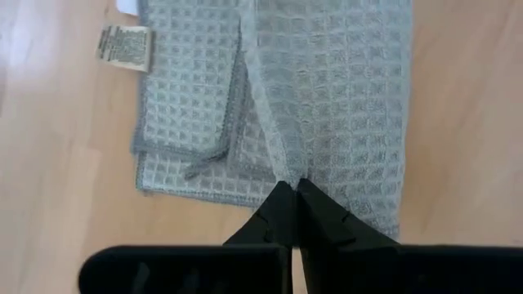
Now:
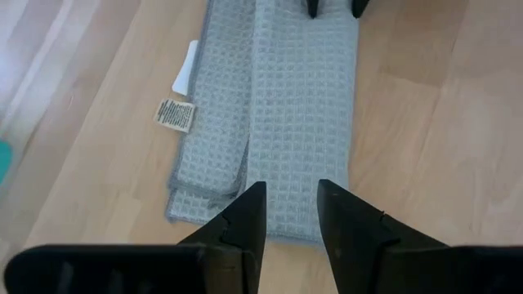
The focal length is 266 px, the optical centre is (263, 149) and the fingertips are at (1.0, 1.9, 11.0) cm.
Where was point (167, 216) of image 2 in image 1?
[140, 188]
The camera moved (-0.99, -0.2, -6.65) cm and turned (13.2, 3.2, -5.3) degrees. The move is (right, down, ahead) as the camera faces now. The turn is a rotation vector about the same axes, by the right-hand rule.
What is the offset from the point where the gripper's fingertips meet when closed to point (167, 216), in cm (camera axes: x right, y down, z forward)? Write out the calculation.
In image 1: (140, 188)
Lens distortion: small
Corrected for the turn = (140, 188) rotated by (-13.2, -3.2, 5.3) degrees = (107, 242)
Disparity in x = 107 − 167 = -60 px
Pixels from centre = 107 − 263 = -156 px
Depth = (focal length × move right − pixels from centre × move ahead) ÷ disparity = (266 × (-0.99) − (-156) × (-6.65)) ÷ (-60) = (-263.34 − 1037.4) ÷ (-60) = -1300.74 ÷ (-60) = 21.7 cm
Right of the camera = (x − centre x) × depth ÷ focal length = (167 − 263) × 21.7 ÷ 266 = -7.8 cm
Down from the camera = (y − centre y) × depth ÷ focal length = (216 − 149) × 21.7 ÷ 266 = 5.5 cm
Offset = (right, down, depth) − fingertips = (-7.8, 5.5, 21.7) − (1.0, 1.9, 11.0) = (-8.8, 3.6, 10.7) cm
Between the fingers? no
